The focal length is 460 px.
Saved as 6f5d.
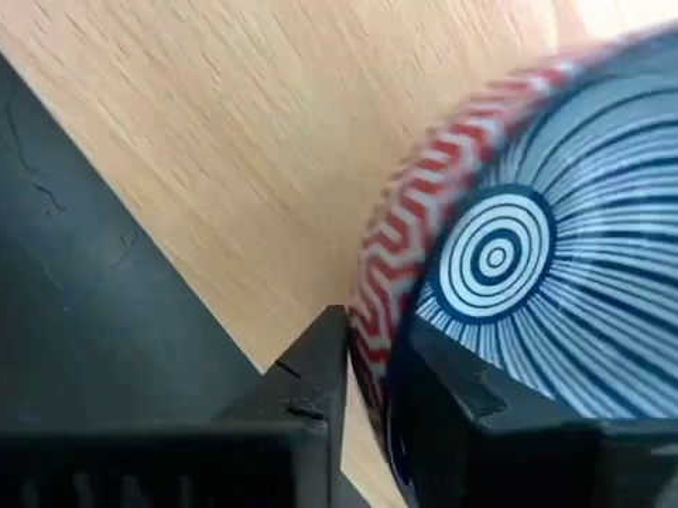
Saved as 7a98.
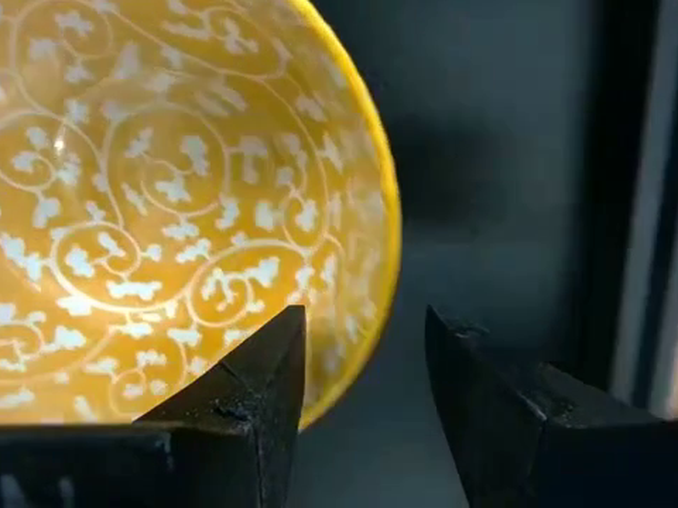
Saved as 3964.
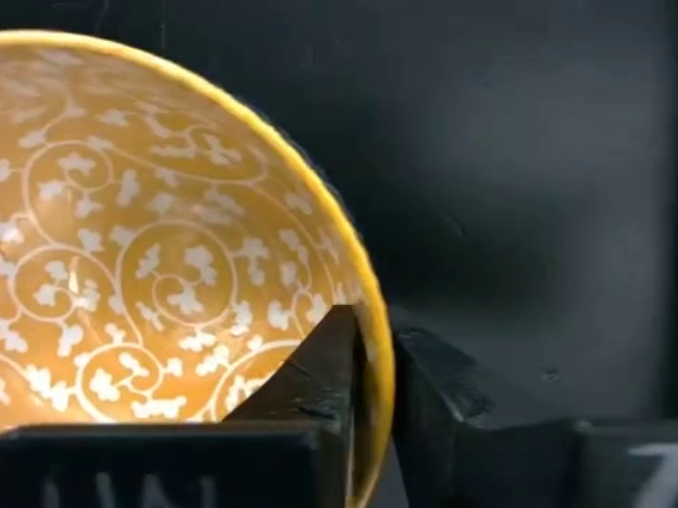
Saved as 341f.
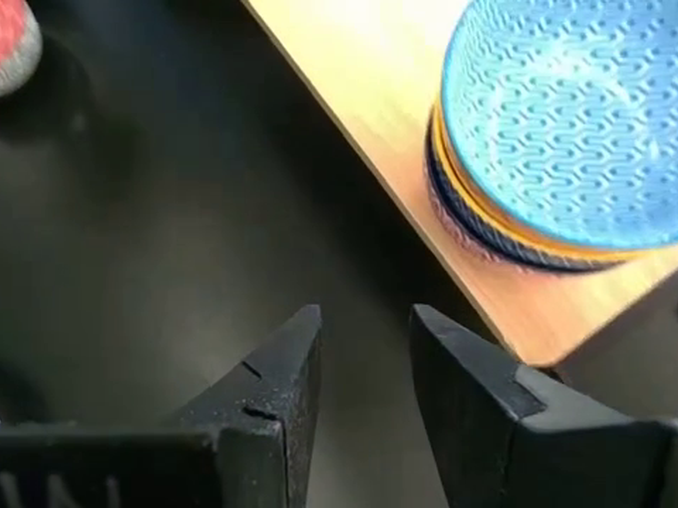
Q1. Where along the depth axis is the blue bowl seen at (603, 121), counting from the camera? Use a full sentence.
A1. Looking through the camera, the blue bowl seen at (603, 121) is about 6.9 in away.

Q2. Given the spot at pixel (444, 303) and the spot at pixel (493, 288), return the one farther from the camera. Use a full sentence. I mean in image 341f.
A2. Looking at the spot at pixel (444, 303) and the spot at pixel (493, 288), the one further back is the spot at pixel (444, 303).

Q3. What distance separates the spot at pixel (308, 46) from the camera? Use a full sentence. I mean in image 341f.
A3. From where the picture was taken, the spot at pixel (308, 46) is about 11.4 in away.

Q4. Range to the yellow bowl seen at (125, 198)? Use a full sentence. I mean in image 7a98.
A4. The camera sees the yellow bowl seen at (125, 198) at a depth of 5.3 in.

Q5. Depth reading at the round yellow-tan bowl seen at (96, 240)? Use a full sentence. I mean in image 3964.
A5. From the look of it, the round yellow-tan bowl seen at (96, 240) is 4.9 in from the camera.

